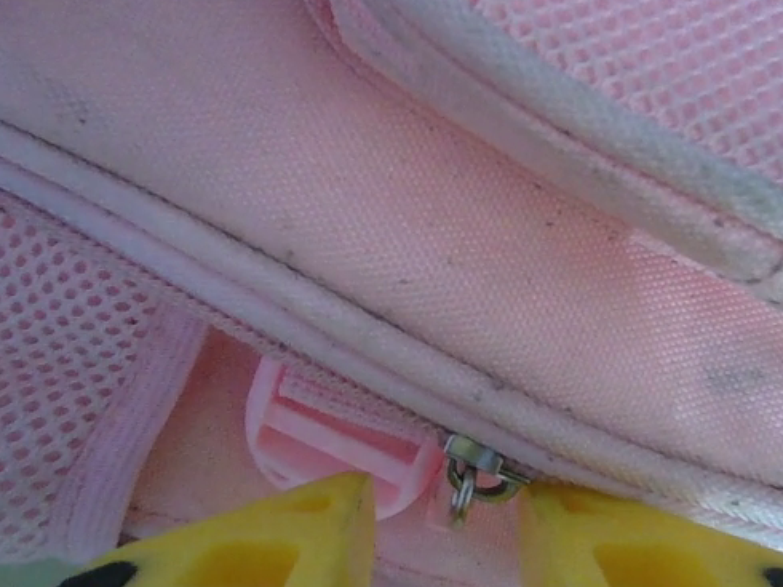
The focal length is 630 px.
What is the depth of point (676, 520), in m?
0.074
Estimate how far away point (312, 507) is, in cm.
7.7
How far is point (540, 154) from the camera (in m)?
0.062
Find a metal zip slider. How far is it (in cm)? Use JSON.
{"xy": [472, 458], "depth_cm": 7.5}
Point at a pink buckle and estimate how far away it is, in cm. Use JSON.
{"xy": [301, 442], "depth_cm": 8.8}
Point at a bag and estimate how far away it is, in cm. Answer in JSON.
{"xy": [560, 175], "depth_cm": 6.4}
